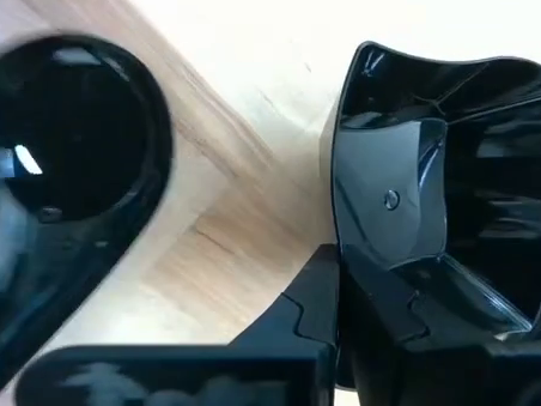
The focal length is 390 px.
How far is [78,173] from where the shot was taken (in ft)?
0.337

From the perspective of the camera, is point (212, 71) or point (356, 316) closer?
point (356, 316)

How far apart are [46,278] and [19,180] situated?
0.080 ft

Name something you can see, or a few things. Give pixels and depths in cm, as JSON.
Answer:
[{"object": "plate", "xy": [443, 176], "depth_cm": 13.8}]

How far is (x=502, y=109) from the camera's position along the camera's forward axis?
12.2 cm

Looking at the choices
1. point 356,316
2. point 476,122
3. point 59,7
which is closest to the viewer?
point 356,316

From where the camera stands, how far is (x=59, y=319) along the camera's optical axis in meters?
0.099

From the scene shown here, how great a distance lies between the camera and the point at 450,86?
0.390 ft

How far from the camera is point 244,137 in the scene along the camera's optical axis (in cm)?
12.5

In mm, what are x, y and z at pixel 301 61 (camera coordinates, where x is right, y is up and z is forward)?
(10, 46, 126)

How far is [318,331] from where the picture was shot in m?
0.061

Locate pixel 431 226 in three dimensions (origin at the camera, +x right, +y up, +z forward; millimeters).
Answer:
(59, -9, 138)

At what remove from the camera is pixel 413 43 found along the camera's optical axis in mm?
137

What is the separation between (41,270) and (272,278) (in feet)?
0.221

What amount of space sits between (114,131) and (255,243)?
0.055m

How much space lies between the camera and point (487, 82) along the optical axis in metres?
0.116

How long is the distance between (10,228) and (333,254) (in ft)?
0.254

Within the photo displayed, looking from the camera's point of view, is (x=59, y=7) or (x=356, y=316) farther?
(x=59, y=7)
